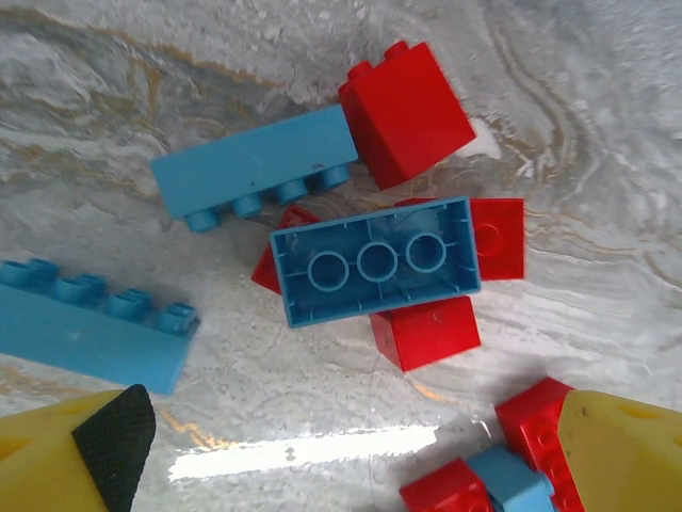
Q1. A pointer held at the light blue lego brick at (403, 256) should indicate the long blue lego at (67, 324). Which way in the image does it aim horizontally, left or right?
[a] left
[b] right
A1. a

Q2. In a Ken Burns effect going from the long blue lego at (67, 324) to the red lego at (406, 117), does the view drift left or right?
[a] right
[b] left
A2. a

